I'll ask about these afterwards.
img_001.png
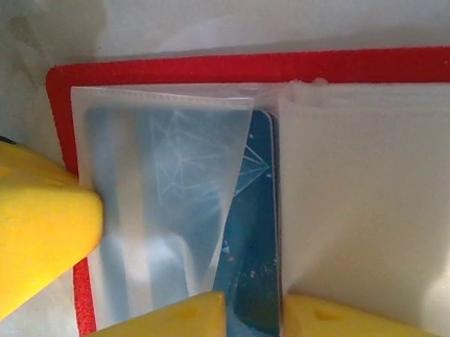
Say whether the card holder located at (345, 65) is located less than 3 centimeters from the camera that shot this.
No
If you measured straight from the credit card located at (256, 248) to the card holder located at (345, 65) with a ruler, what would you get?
4.3 centimeters
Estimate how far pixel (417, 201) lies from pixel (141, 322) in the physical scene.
5.4 centimeters
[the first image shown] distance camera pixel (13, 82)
13.1 centimeters
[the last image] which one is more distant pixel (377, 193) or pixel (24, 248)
Pixel (24, 248)
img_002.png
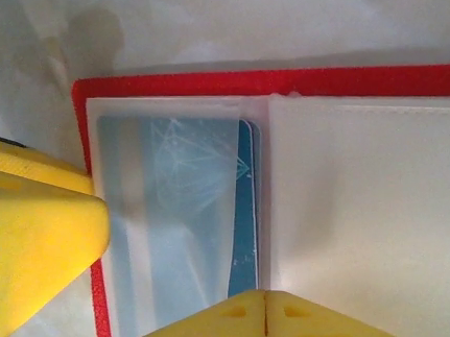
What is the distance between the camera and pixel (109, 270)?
14.2 centimeters
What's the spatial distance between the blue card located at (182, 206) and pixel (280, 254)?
3.1 centimeters
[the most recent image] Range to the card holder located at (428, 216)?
7.9 centimeters
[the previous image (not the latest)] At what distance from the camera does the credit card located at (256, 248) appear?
9.1 centimeters
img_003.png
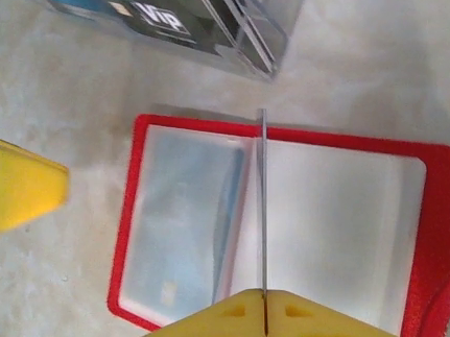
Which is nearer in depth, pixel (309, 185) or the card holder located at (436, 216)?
The card holder located at (436, 216)
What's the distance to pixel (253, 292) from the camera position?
8.9 centimeters
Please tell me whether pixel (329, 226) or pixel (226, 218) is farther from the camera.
Pixel (226, 218)
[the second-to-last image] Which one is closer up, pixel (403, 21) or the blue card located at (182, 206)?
Pixel (403, 21)
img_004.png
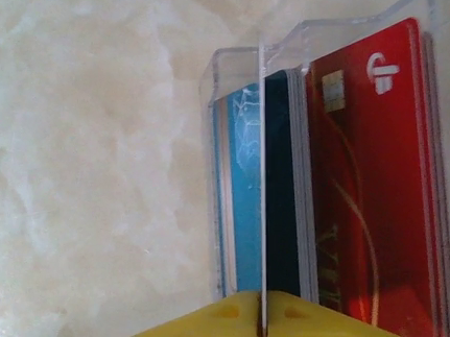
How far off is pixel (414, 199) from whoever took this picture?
9.0 centimeters
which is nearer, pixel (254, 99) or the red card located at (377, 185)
The red card located at (377, 185)
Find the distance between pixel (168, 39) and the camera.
16.2 centimeters
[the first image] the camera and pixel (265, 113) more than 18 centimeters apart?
No
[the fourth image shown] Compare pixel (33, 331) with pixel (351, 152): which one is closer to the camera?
Pixel (351, 152)
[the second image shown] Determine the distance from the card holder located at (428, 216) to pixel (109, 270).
10.4 centimeters
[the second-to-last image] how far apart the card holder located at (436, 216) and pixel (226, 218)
8.7 centimeters
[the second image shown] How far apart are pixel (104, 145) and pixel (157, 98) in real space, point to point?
2.8 centimeters
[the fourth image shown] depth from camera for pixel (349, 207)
10.8 centimeters
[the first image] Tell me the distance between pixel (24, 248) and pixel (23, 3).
7.0 centimeters
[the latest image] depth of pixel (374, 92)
9.9 centimeters
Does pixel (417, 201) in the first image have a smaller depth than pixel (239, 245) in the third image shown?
Yes
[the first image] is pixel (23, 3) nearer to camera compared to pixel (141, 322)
No
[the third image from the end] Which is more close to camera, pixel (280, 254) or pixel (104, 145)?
Pixel (280, 254)
